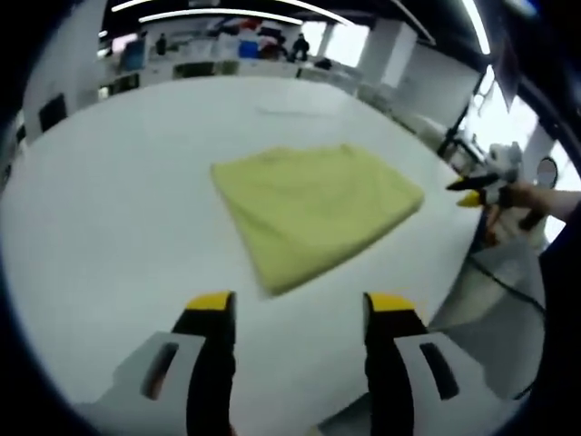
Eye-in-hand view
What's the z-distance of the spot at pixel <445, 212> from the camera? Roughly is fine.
38 centimeters from the camera.

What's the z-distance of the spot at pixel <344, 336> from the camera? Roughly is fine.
16 centimeters from the camera.

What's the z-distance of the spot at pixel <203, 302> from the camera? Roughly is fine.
8 centimeters from the camera.

